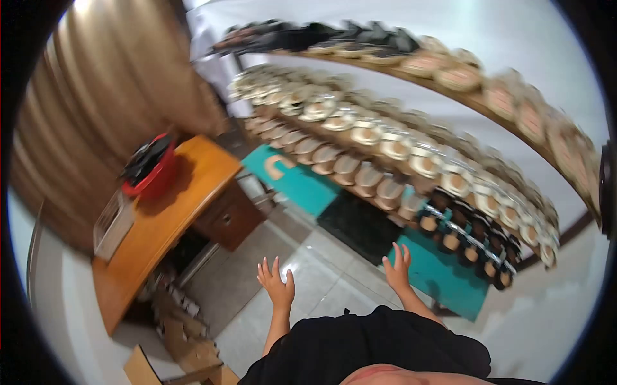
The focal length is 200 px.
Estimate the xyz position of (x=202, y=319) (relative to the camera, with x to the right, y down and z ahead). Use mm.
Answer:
(-900, 1042, 1156)

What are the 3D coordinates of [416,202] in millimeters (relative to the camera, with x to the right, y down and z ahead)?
(346, 42, 602)

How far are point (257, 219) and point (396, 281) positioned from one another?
1278mm

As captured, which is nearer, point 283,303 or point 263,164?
point 283,303

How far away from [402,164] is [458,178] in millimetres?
261

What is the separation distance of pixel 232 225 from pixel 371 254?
946mm

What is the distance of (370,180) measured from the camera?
25.38 inches

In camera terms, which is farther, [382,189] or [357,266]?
[357,266]

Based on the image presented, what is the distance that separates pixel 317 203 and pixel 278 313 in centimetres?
58.0

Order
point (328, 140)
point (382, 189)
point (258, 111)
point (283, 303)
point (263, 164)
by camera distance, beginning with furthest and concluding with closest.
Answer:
point (263, 164)
point (258, 111)
point (328, 140)
point (382, 189)
point (283, 303)

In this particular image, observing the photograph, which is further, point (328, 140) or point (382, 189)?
point (328, 140)

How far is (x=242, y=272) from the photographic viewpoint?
4.823 feet

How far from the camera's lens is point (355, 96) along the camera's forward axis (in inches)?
24.31

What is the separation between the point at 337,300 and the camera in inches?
47.44

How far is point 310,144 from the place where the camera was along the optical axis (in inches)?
31.30

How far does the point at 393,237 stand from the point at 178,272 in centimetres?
163.2

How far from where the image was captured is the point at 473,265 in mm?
476

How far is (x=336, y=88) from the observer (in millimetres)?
621

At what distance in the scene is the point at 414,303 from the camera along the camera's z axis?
419 millimetres

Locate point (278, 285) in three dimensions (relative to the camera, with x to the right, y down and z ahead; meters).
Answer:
(-0.090, 0.246, 0.465)

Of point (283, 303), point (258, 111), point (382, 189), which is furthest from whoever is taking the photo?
point (258, 111)

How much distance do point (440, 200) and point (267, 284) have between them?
621 millimetres

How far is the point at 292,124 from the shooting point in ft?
2.695
